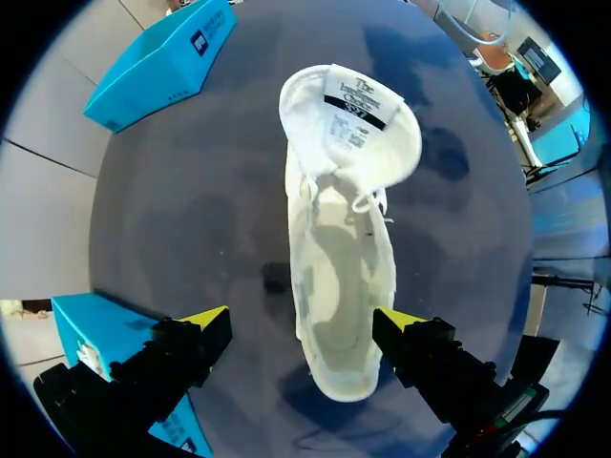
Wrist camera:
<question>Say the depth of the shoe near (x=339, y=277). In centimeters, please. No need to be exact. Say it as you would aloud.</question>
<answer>twenty-two centimetres</answer>
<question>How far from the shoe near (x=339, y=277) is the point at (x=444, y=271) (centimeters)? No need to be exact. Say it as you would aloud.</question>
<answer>fourteen centimetres</answer>
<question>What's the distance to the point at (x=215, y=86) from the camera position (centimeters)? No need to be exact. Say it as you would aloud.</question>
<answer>twenty-seven centimetres</answer>
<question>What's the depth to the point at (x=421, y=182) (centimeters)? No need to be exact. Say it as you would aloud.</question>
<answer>twenty-three centimetres</answer>
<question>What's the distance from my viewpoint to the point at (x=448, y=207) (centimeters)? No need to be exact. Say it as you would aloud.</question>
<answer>twenty-two centimetres</answer>
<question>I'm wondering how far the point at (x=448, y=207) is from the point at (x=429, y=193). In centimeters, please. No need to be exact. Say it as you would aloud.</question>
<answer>four centimetres</answer>
